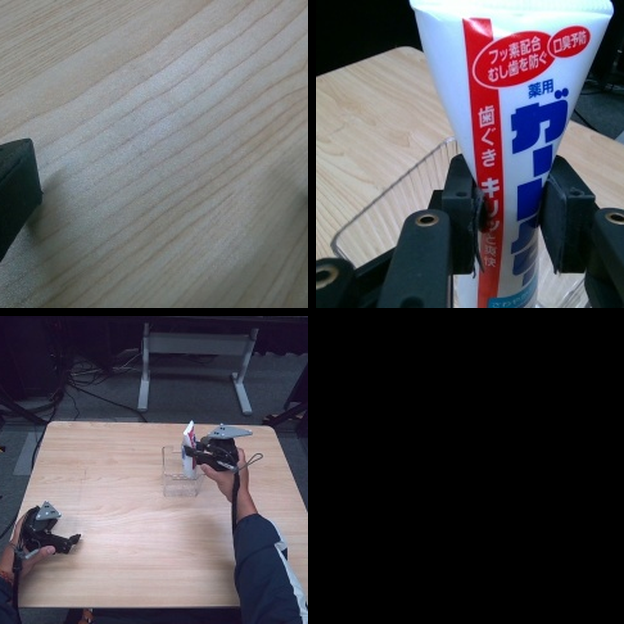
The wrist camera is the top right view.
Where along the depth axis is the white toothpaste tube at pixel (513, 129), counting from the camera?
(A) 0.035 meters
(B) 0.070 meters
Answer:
B
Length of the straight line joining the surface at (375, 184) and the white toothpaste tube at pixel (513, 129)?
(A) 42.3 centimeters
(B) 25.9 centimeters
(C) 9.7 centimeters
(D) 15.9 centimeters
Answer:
B
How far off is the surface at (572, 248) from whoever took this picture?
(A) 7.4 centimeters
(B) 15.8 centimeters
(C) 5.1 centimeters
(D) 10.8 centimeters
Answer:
A
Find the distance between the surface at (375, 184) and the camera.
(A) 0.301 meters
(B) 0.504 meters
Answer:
A
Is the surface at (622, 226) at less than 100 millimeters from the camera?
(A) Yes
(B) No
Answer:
A
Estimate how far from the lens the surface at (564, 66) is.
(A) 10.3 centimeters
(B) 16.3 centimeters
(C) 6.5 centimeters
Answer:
C
